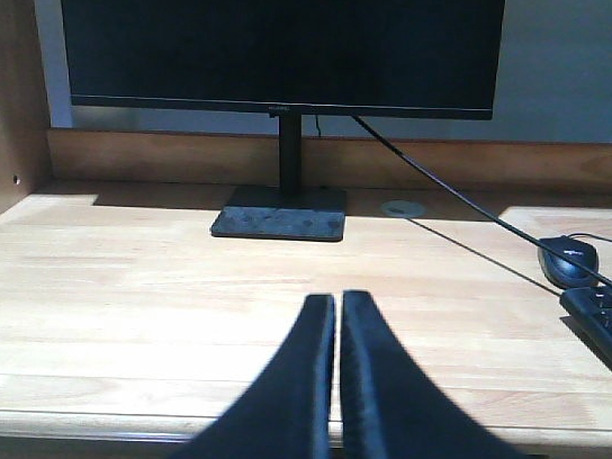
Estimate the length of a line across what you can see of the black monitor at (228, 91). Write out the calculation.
True span ~ 52.9 cm
Edges: (69, 91), (494, 91)
Span in pixels = 494 - 69 = 425 px
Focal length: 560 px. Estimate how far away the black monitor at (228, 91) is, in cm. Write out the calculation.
Distance = focal length * true span / span in pixels = 560 * 52.9 / 425 = 69.7 cm
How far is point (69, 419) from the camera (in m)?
0.422
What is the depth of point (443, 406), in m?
0.075
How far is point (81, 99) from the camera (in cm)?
70.4
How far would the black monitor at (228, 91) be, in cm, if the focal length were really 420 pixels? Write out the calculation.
Distance = focal length * true span / span in pixels = 420 * 52.9 / 425 = 52.3 cm
